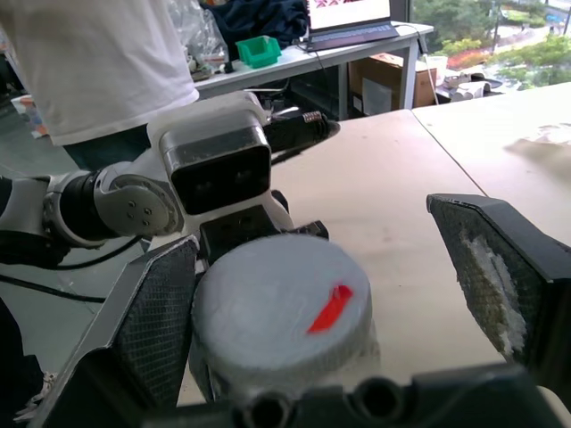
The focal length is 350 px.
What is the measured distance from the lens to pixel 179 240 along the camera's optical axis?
96 millimetres

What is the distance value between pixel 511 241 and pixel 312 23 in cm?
137.6

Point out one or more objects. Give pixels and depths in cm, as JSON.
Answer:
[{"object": "lid", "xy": [281, 308], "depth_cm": 8.5}, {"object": "white shirt", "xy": [107, 53], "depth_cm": 83.2}]

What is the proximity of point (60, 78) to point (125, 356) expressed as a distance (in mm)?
970

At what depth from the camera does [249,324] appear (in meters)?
0.082

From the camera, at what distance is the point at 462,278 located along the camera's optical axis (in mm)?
85

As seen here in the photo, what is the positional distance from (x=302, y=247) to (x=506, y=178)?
1.372ft

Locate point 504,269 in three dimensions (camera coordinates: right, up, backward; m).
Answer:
(0.043, -0.011, -0.067)

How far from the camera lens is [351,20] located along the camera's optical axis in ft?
4.051

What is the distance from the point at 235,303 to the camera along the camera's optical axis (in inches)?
3.42

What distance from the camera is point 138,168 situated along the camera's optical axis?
9.63 inches

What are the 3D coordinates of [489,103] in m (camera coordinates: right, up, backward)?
(0.373, 0.195, -0.622)

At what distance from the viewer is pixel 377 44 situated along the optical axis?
119.7 centimetres

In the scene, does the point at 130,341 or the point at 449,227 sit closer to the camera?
the point at 130,341

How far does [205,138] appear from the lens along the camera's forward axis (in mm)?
138

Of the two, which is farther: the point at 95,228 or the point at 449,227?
the point at 95,228

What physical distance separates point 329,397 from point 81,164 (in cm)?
100.3

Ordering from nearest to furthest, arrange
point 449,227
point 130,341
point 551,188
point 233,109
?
1. point 130,341
2. point 449,227
3. point 233,109
4. point 551,188
